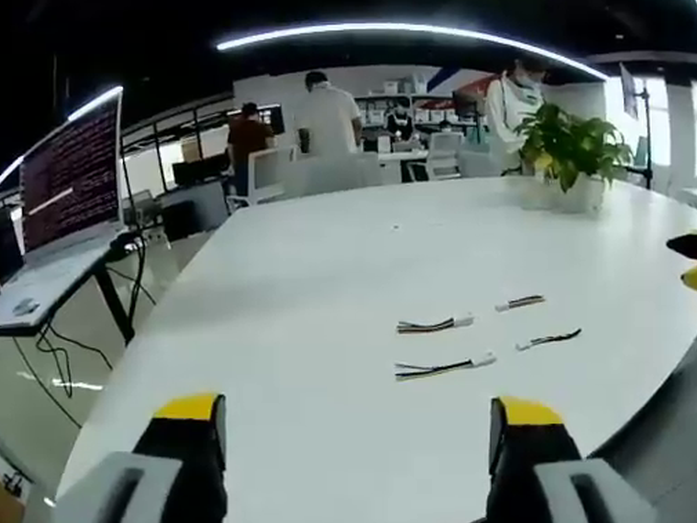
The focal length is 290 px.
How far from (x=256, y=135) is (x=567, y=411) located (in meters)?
2.919

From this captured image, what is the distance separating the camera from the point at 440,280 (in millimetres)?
421

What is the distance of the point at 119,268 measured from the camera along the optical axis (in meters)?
3.298

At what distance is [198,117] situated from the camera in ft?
15.179

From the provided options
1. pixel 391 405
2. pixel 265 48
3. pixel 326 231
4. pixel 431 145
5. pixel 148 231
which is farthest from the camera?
pixel 148 231

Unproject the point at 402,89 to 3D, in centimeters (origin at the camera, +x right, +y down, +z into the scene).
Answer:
(106.2, -354.5, 515.7)

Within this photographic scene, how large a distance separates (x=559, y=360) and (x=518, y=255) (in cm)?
27.6

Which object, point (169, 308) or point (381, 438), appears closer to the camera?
point (381, 438)

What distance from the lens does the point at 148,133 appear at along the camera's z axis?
4.335 m

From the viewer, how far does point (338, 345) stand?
0.319m

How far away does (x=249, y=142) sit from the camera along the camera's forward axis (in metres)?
2.531

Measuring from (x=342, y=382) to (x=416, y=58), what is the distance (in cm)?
649.4

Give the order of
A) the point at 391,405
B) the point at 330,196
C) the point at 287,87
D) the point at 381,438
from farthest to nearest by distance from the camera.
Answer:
1. the point at 287,87
2. the point at 330,196
3. the point at 391,405
4. the point at 381,438

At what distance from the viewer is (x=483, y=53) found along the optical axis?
14.254 feet

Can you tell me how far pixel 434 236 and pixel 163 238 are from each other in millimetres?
5026

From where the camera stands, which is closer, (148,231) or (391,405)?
(391,405)

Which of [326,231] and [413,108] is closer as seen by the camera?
[326,231]

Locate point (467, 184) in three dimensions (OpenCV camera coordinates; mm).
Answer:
(509, -336, 1154)

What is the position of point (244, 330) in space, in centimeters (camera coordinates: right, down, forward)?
(-13.9, 9.2, 36.6)

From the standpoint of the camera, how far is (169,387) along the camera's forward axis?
0.878 ft

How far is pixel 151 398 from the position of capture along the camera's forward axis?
0.821 feet

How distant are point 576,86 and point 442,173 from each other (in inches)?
190.37

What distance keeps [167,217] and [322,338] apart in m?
5.013
